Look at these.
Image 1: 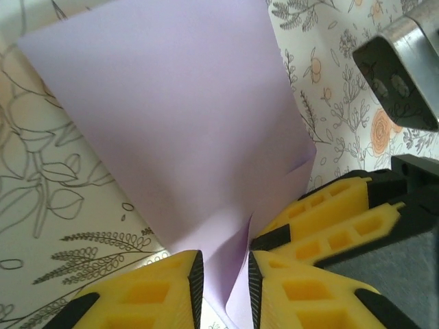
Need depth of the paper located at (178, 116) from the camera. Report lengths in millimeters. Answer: 101 mm
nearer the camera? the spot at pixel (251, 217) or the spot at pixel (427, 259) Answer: the spot at pixel (427, 259)
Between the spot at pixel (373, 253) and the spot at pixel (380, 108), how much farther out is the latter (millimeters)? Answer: 131 mm
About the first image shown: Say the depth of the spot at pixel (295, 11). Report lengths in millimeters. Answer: 135 mm
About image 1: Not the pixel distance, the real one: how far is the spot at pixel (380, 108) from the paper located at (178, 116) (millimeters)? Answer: 185 mm
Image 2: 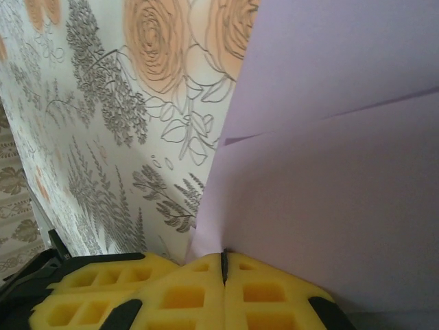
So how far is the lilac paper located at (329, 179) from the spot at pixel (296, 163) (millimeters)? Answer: 8 mm
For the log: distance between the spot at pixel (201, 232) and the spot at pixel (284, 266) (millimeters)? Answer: 37 mm
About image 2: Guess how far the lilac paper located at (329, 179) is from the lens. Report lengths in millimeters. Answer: 59 mm
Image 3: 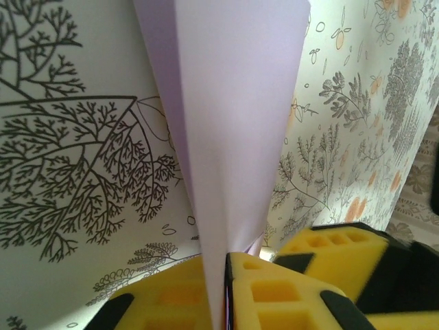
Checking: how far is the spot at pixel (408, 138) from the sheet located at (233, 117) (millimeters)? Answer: 429 mm
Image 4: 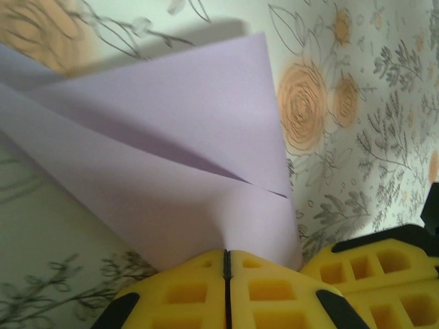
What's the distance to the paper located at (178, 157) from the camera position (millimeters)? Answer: 77 mm
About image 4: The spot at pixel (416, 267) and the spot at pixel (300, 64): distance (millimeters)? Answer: 92 mm
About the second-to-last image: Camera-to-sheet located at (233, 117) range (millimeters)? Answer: 95 mm
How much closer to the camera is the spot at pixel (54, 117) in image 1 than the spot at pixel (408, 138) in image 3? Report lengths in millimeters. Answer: 337 mm
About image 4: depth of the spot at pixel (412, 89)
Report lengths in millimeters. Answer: 221 mm
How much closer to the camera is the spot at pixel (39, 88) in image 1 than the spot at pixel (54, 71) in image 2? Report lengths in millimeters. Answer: 111 mm
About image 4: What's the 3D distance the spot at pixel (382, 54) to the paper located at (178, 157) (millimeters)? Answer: 169 mm
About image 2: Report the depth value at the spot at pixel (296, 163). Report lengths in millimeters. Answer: 63 mm
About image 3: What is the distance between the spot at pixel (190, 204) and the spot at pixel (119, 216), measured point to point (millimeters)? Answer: 28 mm
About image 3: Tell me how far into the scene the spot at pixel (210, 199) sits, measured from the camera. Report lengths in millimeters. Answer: 97 mm
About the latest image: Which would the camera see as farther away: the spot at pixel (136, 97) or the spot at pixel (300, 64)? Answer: the spot at pixel (300, 64)
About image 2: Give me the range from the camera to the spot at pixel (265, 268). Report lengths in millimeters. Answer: 77 mm
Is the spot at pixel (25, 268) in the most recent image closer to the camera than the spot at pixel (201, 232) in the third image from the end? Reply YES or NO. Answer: YES
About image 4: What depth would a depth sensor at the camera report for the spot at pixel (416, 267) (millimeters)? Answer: 98 mm
